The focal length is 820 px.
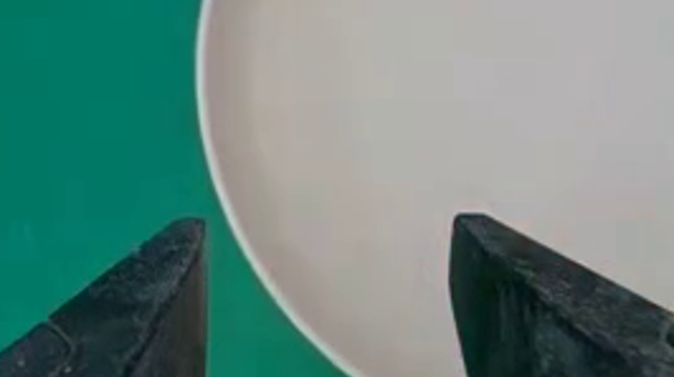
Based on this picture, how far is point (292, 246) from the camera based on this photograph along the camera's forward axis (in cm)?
20.8

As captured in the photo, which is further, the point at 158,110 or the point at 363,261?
the point at 158,110

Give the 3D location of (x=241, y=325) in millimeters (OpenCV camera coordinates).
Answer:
(-28, 39, 237)

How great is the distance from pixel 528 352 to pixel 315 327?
116 mm

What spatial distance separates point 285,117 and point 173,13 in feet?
0.19

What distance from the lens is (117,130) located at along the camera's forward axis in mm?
249

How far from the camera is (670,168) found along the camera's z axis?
21.7 cm

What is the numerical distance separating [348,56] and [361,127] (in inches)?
0.80

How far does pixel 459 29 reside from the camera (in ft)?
0.75

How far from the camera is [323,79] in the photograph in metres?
0.23

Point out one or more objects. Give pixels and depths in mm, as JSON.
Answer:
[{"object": "cream plate", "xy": [632, 34], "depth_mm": 221}]

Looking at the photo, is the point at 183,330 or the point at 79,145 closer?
the point at 183,330

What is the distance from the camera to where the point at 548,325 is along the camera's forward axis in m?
0.08

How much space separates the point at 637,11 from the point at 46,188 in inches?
7.04

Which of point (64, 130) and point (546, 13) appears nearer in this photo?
point (546, 13)

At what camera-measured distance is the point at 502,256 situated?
93 millimetres

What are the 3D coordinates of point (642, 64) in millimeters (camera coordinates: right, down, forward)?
(79, -33, 220)

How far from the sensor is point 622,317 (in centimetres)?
7.8
